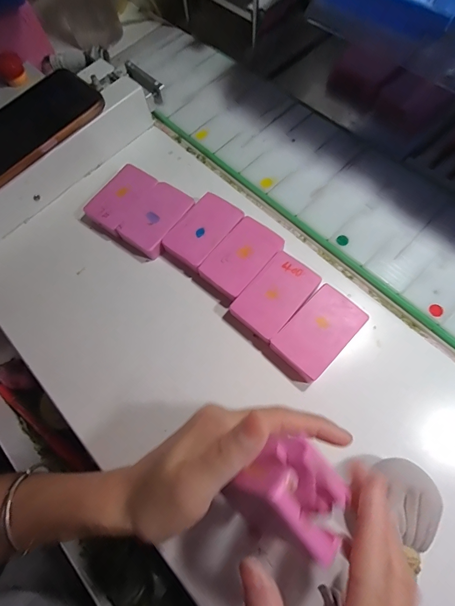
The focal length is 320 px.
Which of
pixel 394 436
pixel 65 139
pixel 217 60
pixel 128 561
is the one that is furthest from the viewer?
pixel 394 436

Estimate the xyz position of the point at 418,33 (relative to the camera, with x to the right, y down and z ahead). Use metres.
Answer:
(0.131, -0.185, 0.222)

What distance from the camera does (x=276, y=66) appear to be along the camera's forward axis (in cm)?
38.6

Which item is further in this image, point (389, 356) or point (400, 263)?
point (389, 356)

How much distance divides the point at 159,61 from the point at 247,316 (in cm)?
35.2

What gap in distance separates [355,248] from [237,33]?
365mm

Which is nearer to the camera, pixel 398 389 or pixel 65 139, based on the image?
pixel 65 139

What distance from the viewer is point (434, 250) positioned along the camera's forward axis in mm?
283

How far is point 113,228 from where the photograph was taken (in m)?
0.305

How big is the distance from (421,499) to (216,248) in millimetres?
230

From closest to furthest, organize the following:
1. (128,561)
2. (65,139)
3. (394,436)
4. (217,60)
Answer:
(128,561) < (65,139) < (217,60) < (394,436)

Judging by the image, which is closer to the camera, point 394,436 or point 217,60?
point 217,60

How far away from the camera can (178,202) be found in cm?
30.6

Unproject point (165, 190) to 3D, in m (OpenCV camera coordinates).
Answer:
(-0.060, -0.109, 0.314)

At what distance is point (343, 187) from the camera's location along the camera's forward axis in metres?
0.311

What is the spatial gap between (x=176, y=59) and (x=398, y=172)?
11.69 inches

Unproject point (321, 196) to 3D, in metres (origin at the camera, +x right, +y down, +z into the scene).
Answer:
(0.090, -0.102, 0.310)

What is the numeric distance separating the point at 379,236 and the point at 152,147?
257 millimetres

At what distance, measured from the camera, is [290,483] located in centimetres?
14.0

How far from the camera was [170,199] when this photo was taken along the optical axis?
309 millimetres

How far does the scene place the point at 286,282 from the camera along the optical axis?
271 millimetres

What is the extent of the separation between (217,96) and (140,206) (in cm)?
16.6

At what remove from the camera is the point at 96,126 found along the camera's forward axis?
1.055 feet
